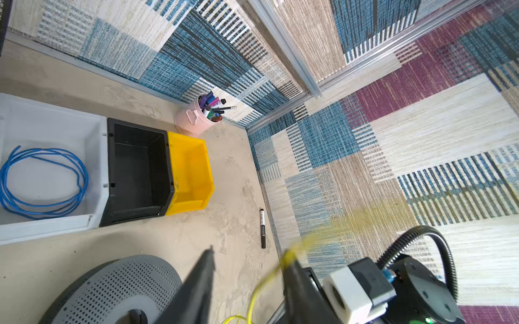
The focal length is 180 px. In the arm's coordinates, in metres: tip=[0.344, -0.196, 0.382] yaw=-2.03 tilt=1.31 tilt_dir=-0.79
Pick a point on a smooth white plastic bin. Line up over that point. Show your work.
Smooth white plastic bin: pixel (40, 125)
Spot straight below the gripper: (64, 297)
Error right in the image ≈ -0.138 m
Error up in the image ≈ 0.207 m
Image right, in the arm's axes = (cos(yaw), sin(yaw)) = (cos(-2.03), sin(-2.03)) = (-0.443, -0.896)
Image up, in the arm's axes = (-sin(yaw), cos(yaw)) = (0.896, -0.443)
Move = error right * image right + error up * image up = -0.138 * (-0.443, -0.896) + 0.207 * (0.896, -0.443) = (0.247, 0.032) m
Target = tip + move = (0.344, -0.196) + (0.247, 0.032) = (0.591, -0.164) m
Distance to move = sqrt(0.247^2 + 0.032^2) = 0.249 m
Lined up already (within 0.02 m)? 0.249 >= 0.02, so no
